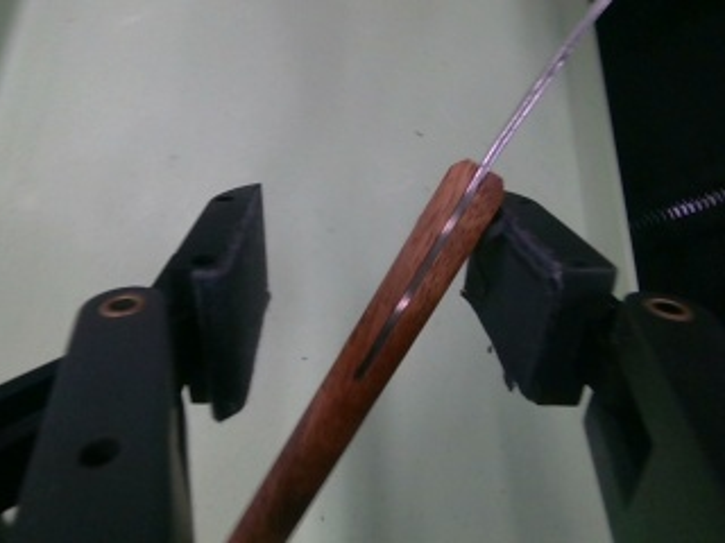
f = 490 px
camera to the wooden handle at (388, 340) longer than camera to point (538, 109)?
No.
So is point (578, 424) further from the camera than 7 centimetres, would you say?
Yes.
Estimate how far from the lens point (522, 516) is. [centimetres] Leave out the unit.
16.4
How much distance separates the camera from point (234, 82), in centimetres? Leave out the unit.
21.4
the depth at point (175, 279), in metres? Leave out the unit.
0.081
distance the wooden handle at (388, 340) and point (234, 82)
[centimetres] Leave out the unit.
16.3
